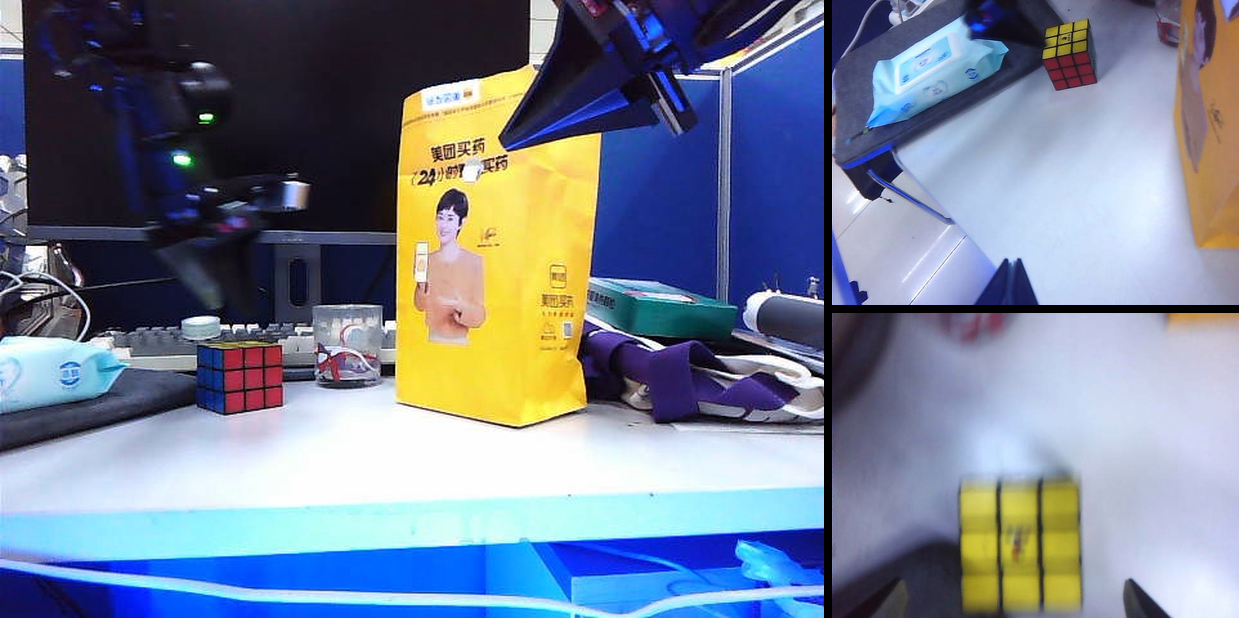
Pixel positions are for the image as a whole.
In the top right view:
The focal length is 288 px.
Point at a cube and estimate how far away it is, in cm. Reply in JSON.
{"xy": [1069, 54], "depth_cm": 34.9}
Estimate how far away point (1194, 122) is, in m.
0.197
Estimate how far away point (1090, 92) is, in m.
0.384
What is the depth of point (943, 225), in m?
1.385
